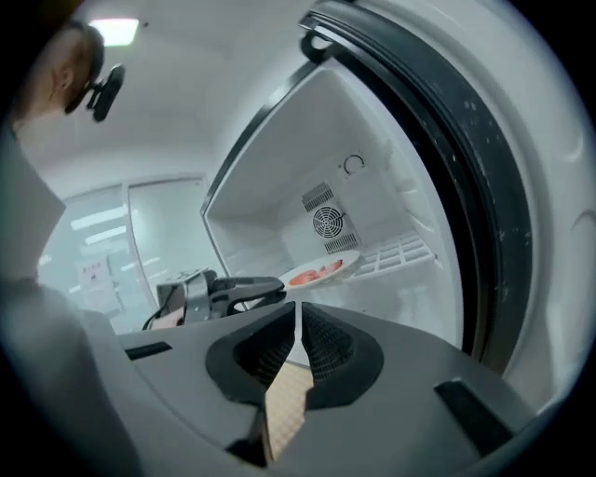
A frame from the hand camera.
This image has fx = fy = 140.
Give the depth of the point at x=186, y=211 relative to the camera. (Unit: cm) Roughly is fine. That's 128 cm.
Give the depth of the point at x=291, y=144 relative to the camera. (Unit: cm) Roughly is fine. That's 21 cm.
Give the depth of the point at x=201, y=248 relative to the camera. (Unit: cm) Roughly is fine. That's 128 cm.
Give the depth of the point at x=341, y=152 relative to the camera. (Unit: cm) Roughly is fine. That's 29 cm.
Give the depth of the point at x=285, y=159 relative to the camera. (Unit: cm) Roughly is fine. That's 24 cm.
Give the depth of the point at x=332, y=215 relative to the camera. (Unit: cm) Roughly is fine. That's 34 cm.
